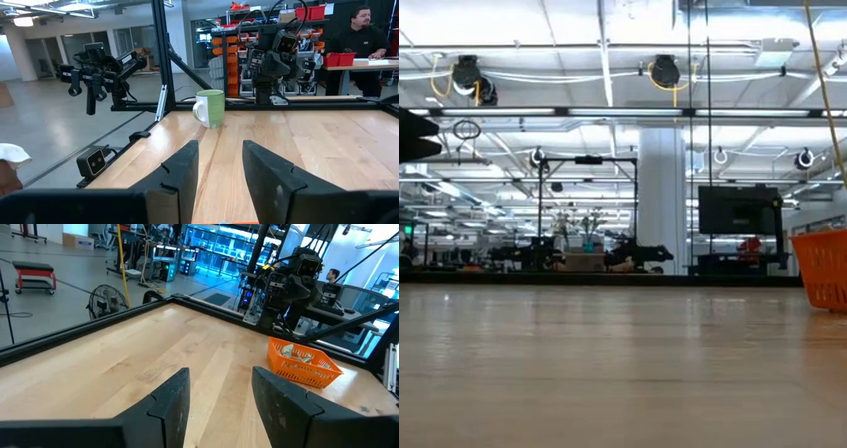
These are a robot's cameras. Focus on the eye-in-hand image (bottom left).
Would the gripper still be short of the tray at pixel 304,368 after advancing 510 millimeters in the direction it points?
No
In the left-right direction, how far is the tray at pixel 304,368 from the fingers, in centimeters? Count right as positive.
21.5
